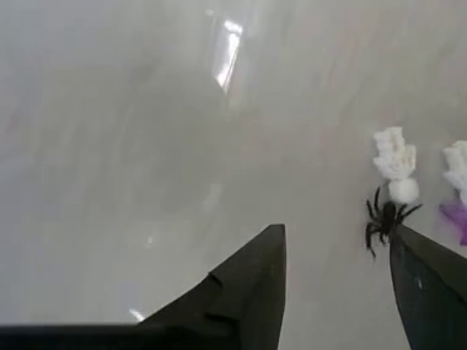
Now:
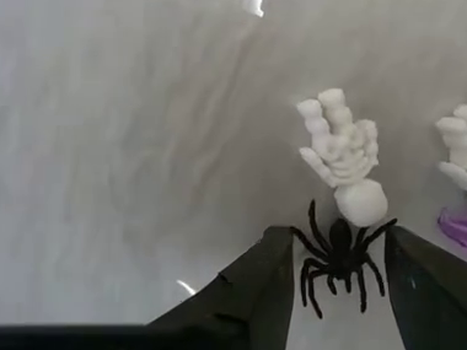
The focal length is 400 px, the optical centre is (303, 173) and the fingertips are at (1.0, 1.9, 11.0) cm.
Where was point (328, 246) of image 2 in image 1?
[381, 216]
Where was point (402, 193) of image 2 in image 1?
[424, 186]
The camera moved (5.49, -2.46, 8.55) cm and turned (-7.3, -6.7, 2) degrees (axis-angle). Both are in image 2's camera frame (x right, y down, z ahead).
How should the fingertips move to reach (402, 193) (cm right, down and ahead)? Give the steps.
Match in image 1: (424, 186)
Lens distortion: small
With the camera's turn undone = (424, 186) rotated by (7.3, 6.7, -2) degrees = (477, 129)
Shift in x = 477 − 402 = 75 px
Pixels from centre = 477 − 303 = 174 px
Depth = (focal length × move right − pixels from centre × move ahead) ÷ shift = (400 × 5.49 − 174 × 8.55) ÷ 75 = (2196 − 1487.7) ÷ 75 = 708.3 ÷ 75 = 9.4 cm
Right of the camera = (x − centre x) × depth ÷ focal length = (402 − 303) × 9.4 ÷ 400 = 2.3 cm
Down from the camera = (y − centre y) × depth ÷ focal length = (193 − 173) × 9.4 ÷ 400 = 0.5 cm
Offset = (right, down, depth) − fingertips = (2.3, 0.5, 9.4) − (1.0, 1.9, 11.0) = (1.3, -1.4, -1.6) cm
Between the fingers? no
